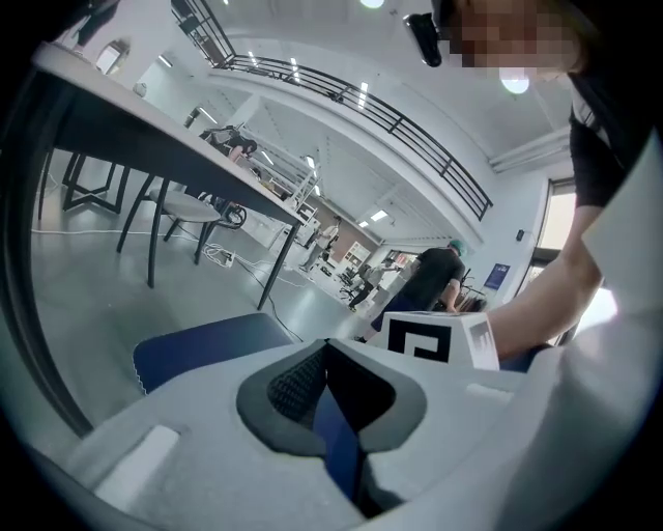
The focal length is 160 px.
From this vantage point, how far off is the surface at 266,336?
38.2 cm
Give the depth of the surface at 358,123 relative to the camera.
211.2 cm
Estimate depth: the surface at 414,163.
218.6 cm
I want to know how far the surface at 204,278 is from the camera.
95.4 cm
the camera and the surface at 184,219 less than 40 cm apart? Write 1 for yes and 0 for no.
0
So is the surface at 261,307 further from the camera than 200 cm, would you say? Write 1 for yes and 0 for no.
0
